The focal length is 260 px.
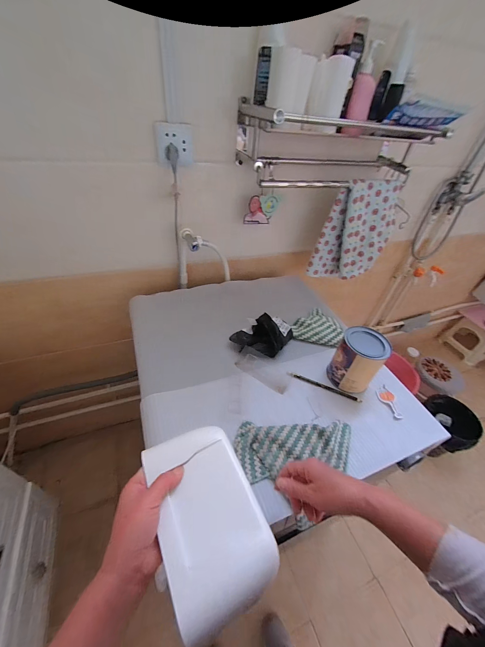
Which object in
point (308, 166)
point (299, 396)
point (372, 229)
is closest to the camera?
point (299, 396)

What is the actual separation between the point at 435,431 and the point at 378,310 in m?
0.991

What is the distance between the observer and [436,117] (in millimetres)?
630

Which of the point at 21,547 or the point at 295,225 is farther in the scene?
the point at 295,225

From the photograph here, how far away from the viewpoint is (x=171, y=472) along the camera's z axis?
302 mm

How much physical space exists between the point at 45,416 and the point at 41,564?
1.629 feet

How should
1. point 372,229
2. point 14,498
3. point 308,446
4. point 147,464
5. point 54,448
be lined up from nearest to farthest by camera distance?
point 147,464, point 308,446, point 14,498, point 372,229, point 54,448

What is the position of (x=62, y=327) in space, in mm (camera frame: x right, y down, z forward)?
(-714, 17, 1024)

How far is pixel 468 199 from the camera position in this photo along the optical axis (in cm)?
102.6

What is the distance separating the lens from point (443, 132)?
0.671 m

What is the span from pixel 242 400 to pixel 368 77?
835mm

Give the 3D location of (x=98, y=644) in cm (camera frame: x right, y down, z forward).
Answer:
(-12.3, 27.4, 22.0)

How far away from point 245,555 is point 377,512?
152 mm

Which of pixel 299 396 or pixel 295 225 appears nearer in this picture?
pixel 299 396

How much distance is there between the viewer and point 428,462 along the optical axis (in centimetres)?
122.1

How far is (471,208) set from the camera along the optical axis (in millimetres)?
1422

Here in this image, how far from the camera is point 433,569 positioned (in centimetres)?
25.6

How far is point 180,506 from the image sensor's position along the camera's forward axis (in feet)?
0.933

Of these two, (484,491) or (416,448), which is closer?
(416,448)

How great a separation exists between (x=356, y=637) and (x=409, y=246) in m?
1.470

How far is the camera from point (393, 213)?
83.5 cm

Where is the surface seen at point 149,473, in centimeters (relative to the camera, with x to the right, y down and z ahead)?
(-11.0, 17.8, 30.7)

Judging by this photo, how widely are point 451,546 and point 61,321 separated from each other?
1211 mm
